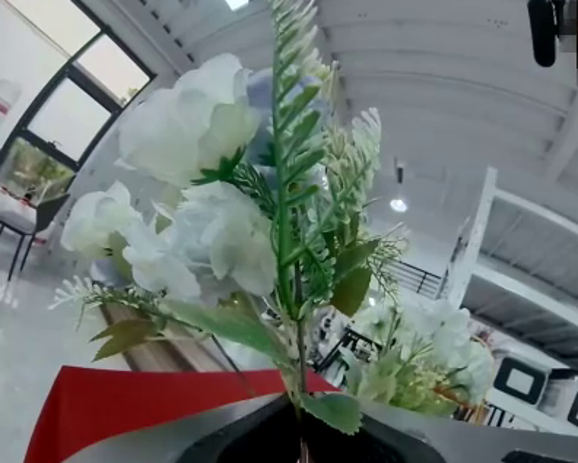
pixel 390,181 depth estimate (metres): 5.4
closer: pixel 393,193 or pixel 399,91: pixel 399,91
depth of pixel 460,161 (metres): 1.9
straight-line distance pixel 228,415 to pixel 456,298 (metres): 0.9
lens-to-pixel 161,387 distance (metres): 0.3
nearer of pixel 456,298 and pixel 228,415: pixel 228,415
